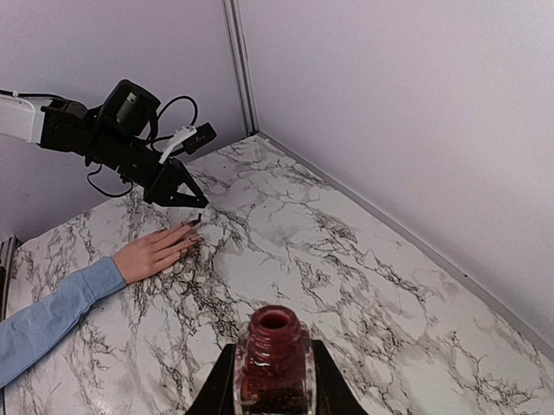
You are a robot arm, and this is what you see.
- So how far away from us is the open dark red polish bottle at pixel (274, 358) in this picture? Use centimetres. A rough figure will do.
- 8 centimetres
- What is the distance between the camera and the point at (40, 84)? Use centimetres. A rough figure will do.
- 49 centimetres
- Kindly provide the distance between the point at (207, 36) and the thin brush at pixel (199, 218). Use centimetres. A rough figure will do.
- 45 centimetres
